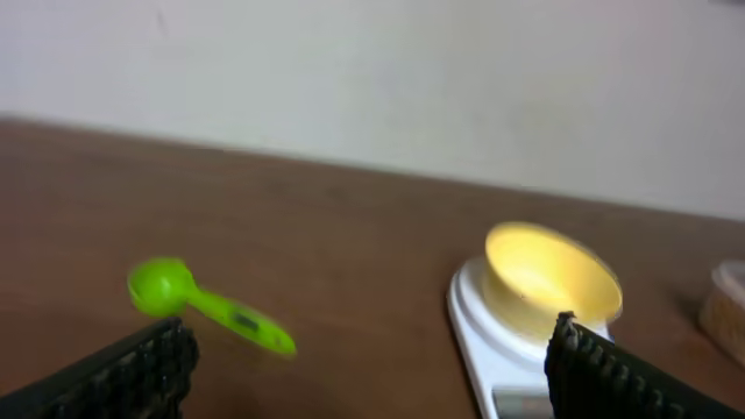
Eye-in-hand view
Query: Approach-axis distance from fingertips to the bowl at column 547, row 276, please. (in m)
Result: Something like 0.243 meters.
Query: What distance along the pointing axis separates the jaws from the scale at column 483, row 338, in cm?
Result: Approximately 17.0 centimeters.
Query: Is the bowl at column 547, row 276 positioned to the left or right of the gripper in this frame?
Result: I'd say right.
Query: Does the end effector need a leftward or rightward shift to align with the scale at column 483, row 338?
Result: Easy: right.
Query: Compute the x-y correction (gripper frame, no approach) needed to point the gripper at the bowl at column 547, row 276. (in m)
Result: The gripper should go 0.175 meters right and 0.158 meters down.
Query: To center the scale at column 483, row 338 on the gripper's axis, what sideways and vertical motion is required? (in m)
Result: You'd move 0.093 meters right and 0.168 meters down.
